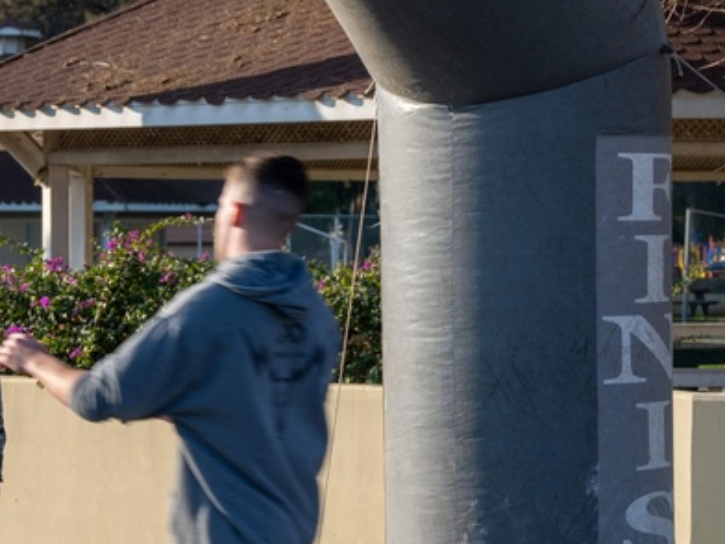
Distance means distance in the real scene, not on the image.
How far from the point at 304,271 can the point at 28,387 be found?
10.3 meters

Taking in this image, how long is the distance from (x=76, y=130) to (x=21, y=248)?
19.3ft

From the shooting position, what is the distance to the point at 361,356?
75.3ft

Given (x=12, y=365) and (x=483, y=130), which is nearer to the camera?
(x=12, y=365)

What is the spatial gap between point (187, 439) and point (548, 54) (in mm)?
4067

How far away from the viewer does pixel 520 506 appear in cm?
1408

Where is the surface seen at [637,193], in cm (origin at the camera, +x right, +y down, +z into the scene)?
(97, -28, 1430)

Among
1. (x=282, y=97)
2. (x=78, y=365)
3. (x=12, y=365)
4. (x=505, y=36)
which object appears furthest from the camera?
(x=282, y=97)

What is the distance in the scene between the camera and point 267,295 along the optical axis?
9.97 metres

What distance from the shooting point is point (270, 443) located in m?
9.97

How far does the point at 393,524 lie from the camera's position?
1477cm

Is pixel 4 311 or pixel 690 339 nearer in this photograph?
pixel 4 311

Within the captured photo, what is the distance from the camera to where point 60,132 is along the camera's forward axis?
104 feet

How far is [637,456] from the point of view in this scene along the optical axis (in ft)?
46.9

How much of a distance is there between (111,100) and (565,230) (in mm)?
16294

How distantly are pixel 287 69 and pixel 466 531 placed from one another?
595 inches

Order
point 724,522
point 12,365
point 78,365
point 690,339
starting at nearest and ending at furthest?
point 12,365
point 724,522
point 78,365
point 690,339

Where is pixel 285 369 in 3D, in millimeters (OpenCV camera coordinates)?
(-192, 242, 10087)

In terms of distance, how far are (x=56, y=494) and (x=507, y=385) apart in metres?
6.37

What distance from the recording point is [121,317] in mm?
23574

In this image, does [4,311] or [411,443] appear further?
[4,311]

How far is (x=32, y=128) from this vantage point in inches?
1214

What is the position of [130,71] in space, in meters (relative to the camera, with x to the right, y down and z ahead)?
(-1.85, -1.60, 32.40)
